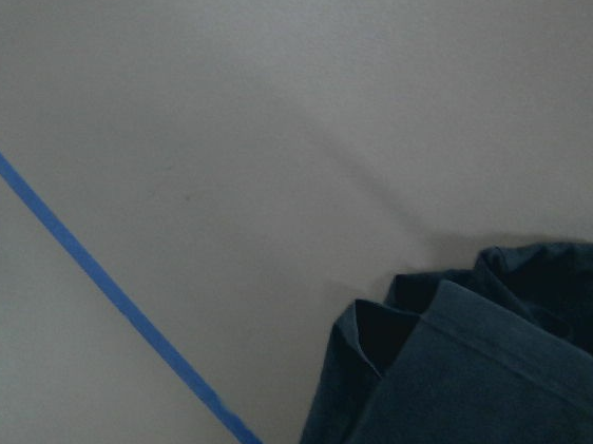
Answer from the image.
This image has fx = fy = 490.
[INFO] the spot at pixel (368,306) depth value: 0.240 m
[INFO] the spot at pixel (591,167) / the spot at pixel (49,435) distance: 0.345 m
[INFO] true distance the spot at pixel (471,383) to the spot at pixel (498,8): 0.183 m
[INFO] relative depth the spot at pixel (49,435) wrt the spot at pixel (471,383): 0.089 m
